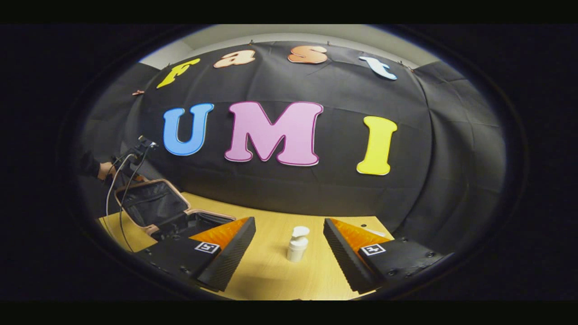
Query: point column 211, row 192 further from lens than point column 364, row 182
1: No
2: Yes
Result: 2
Query: point column 331, row 225 further from lens than point column 215, row 163
1: No
2: Yes
Result: 1
Query: Distance from point column 211, row 192 to point column 375, row 203?
1: 143.2 centimeters
2: 45.6 centimeters
3: 25.8 centimeters
4: 80.8 centimeters
Result: 4
Query: How far back from the lens is point column 327, row 211?
1: 34.5 centimeters
2: 20.8 centimeters
3: 94.7 centimeters
4: 57.1 centimeters
Result: 4
